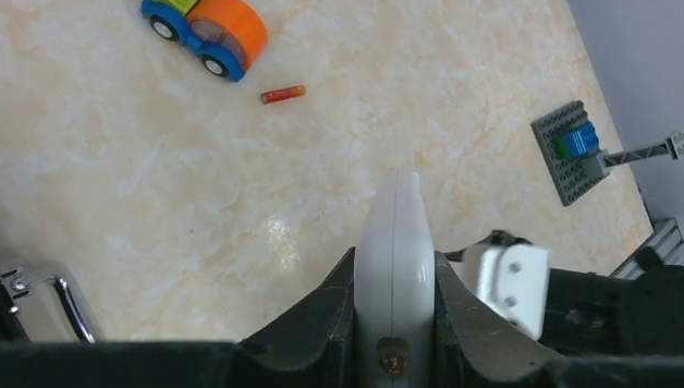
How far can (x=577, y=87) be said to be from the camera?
0.714 metres

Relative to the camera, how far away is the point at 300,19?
49.3 cm

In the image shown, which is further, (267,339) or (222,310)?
(222,310)

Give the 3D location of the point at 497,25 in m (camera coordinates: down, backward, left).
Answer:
(-0.236, -0.643, -0.218)

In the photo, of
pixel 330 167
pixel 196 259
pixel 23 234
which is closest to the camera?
pixel 23 234

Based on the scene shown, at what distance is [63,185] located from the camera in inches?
14.55

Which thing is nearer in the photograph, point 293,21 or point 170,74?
point 170,74

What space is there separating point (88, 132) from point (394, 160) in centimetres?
28.5

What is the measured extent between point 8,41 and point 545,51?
2.114 feet

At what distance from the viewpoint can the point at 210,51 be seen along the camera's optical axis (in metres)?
0.412

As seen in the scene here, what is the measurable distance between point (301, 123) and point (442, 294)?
0.382 metres

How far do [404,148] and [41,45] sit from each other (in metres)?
0.336

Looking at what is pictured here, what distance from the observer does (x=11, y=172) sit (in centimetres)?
35.7

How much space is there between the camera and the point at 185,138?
1.369 feet

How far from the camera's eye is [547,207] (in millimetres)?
628

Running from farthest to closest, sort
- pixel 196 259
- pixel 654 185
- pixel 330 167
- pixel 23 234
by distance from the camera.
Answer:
pixel 654 185, pixel 330 167, pixel 196 259, pixel 23 234

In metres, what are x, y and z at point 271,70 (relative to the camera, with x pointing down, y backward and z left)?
(-0.119, -0.467, 0.066)

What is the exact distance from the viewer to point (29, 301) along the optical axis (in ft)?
1.135

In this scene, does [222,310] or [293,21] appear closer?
[222,310]

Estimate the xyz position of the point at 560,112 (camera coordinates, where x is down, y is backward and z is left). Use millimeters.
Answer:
(-121, -666, -324)

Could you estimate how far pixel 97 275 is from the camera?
369mm

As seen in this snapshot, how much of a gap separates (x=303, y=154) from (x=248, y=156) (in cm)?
5.4

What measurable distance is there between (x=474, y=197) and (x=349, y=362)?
1.634 ft
